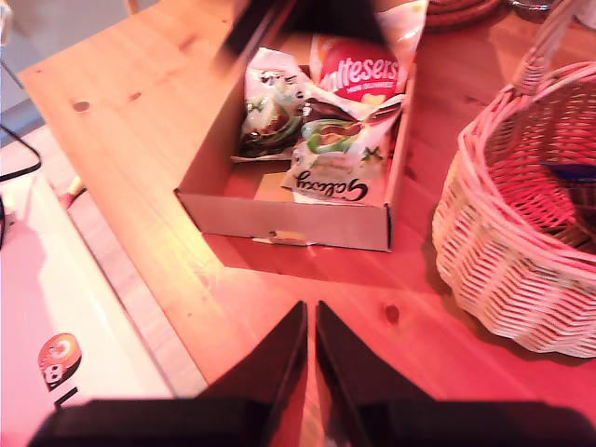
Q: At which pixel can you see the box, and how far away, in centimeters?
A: [278, 218], 37.4 cm
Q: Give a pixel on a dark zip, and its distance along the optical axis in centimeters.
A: No dark zip in this image.
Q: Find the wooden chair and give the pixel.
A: Not visible.
